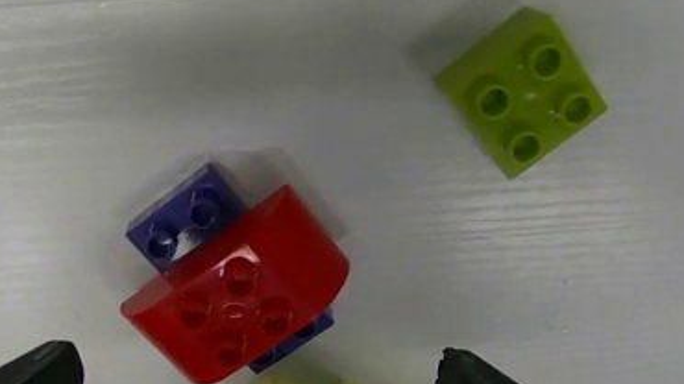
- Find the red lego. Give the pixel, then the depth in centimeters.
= (x=237, y=285), 20.0 centimeters
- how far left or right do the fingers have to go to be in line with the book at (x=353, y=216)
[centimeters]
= Can't see any book.
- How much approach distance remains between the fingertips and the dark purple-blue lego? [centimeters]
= 6.3
